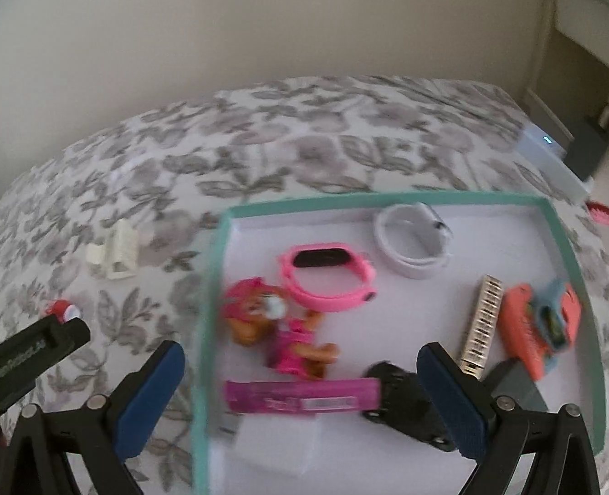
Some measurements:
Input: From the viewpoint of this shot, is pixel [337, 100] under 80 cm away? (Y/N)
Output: Y.
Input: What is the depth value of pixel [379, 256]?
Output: About 20.6 cm.
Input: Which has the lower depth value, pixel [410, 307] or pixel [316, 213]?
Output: Pixel [410, 307].
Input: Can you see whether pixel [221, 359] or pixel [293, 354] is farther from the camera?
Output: Pixel [221, 359].
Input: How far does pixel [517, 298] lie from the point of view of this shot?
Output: About 15.2 cm.
